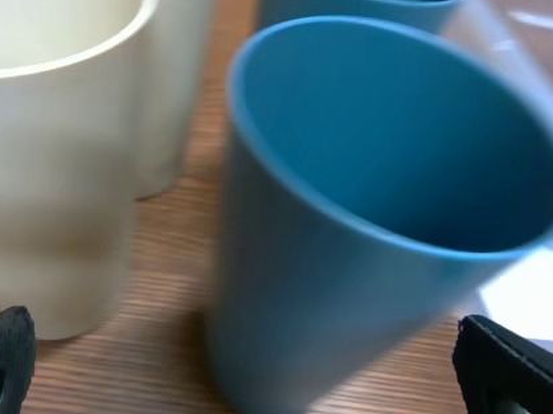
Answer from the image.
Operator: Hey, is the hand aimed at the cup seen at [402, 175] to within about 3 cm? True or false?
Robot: False.
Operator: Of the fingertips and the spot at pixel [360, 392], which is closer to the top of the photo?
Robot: The fingertips are closer to the top edge than the spot at pixel [360, 392].
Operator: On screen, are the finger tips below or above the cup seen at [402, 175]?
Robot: The finger tips appear below the cup seen at [402, 175] in the image.
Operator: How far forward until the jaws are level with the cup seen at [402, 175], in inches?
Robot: 3.1 in from the fingertips.
